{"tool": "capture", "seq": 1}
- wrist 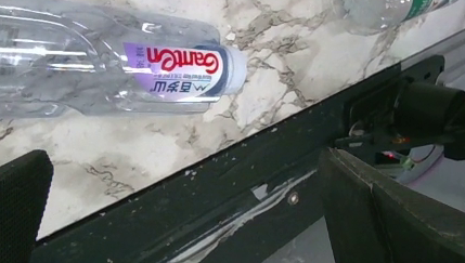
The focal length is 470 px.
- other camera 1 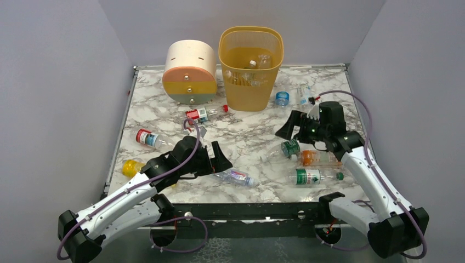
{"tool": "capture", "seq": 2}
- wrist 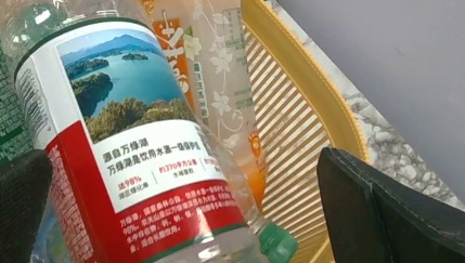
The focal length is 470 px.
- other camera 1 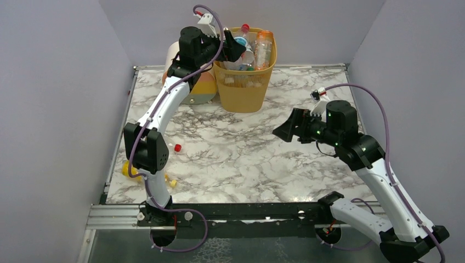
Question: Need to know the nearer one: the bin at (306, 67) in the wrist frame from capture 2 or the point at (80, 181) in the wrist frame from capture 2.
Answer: The point at (80, 181) in the wrist frame from capture 2 sits closer.

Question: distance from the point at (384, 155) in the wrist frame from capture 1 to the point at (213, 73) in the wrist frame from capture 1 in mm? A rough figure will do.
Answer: Straight line: 317 millimetres.

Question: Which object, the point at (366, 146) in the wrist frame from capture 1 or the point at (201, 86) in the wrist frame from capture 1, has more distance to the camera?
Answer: I'd go with the point at (366, 146) in the wrist frame from capture 1.

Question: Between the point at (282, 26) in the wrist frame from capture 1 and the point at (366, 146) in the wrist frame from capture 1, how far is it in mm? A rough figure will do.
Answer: ~181 millimetres

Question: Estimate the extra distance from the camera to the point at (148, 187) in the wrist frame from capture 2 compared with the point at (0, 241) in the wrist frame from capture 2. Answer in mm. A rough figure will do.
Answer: 39 millimetres more distance.

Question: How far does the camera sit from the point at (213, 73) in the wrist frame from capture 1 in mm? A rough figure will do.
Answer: The depth is 254 millimetres.

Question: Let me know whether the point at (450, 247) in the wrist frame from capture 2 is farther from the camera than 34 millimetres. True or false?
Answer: true

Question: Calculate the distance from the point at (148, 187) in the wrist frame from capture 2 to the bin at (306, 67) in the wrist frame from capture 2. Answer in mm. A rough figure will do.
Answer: Looks like 167 millimetres.

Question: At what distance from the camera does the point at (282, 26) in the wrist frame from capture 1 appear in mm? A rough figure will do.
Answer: It's about 368 millimetres away.

